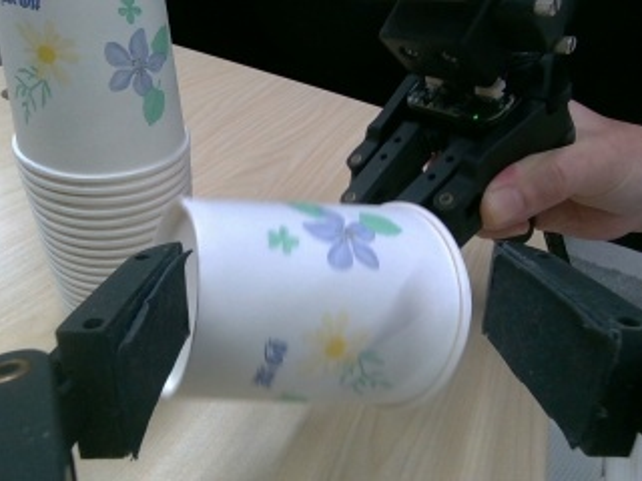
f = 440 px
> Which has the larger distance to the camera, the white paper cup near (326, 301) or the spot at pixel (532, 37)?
The spot at pixel (532, 37).
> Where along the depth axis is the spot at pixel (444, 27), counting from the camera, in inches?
6.1in.
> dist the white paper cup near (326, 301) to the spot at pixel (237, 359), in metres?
0.028m.
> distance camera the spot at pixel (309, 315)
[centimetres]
11.8cm.
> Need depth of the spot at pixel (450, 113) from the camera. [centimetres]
17.9cm.
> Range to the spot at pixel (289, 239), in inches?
4.8in.
